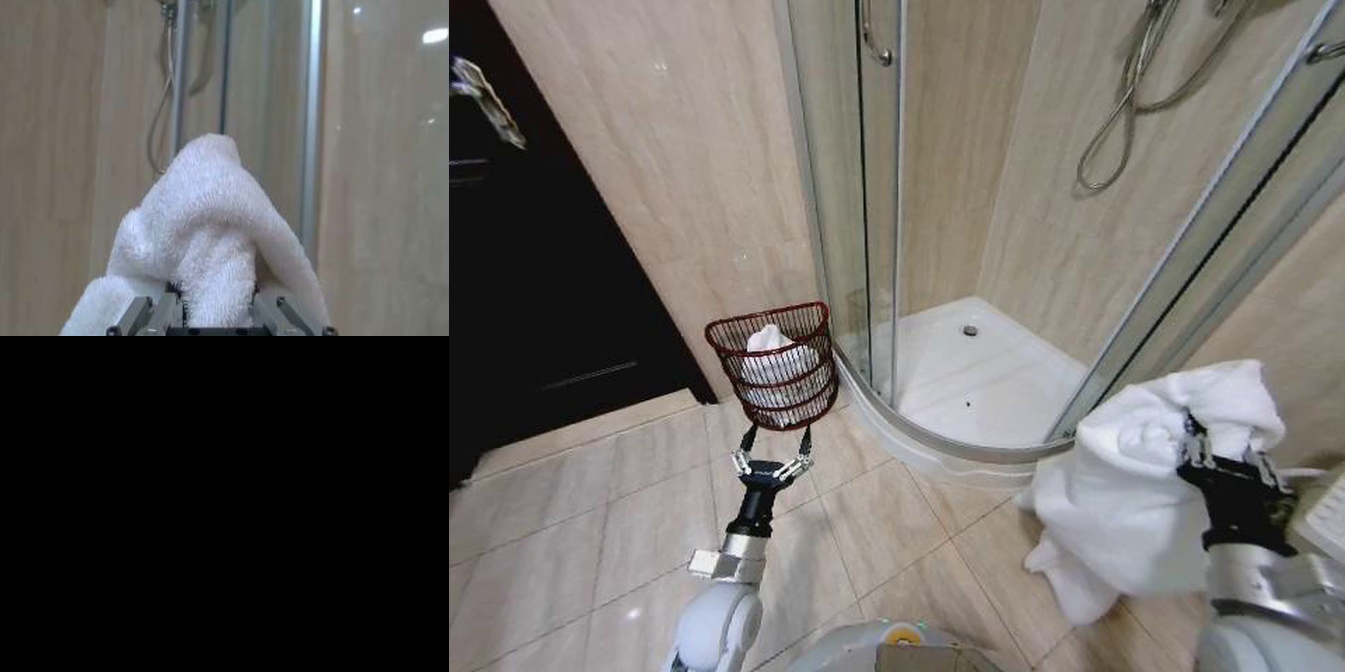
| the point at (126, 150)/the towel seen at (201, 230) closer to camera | the towel seen at (201, 230) |
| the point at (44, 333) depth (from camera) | 103.3 cm |
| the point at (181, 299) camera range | 17.7 cm |
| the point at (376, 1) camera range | 73.0 cm |
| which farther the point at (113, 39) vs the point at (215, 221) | the point at (113, 39) |
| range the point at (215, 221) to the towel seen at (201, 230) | 0.9 cm |
